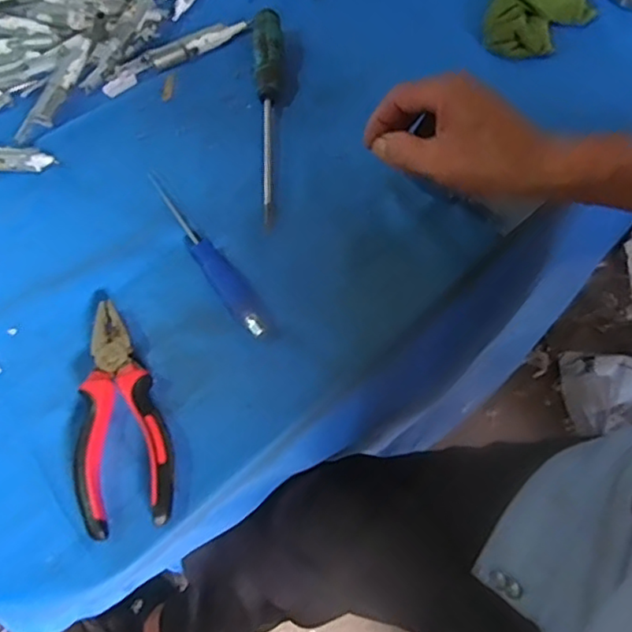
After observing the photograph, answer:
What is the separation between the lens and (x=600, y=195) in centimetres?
38.2

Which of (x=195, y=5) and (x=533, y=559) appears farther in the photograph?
(x=195, y=5)

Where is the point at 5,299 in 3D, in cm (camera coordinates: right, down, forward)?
(-23.6, -1.3, 46.4)

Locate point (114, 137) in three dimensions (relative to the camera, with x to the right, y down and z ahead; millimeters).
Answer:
(-179, -159, 540)

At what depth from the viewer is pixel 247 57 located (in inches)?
23.08

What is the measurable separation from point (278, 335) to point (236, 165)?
16.9 centimetres

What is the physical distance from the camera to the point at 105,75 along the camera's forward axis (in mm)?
580

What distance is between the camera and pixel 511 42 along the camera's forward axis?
0.563 metres

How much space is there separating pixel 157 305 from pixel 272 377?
0.104m

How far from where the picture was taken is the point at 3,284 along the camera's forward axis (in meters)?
0.470

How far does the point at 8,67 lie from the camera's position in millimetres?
574

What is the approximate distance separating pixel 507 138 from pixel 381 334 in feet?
0.515

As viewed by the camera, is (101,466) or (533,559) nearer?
(101,466)

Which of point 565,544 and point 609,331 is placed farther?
point 609,331

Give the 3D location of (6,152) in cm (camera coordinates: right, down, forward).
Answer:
(-26.5, -14.0, 52.0)

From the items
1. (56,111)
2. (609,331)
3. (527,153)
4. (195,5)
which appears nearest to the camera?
(527,153)

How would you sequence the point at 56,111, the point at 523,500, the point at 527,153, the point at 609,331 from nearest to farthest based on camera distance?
the point at 527,153 < the point at 523,500 < the point at 56,111 < the point at 609,331

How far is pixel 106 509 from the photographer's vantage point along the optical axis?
1.236 feet

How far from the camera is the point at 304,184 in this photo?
1.679 ft

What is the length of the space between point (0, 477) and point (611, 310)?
3.368 feet

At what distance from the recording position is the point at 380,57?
584 mm

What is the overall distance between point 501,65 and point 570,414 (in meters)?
0.683

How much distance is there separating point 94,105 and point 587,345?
3.072 ft
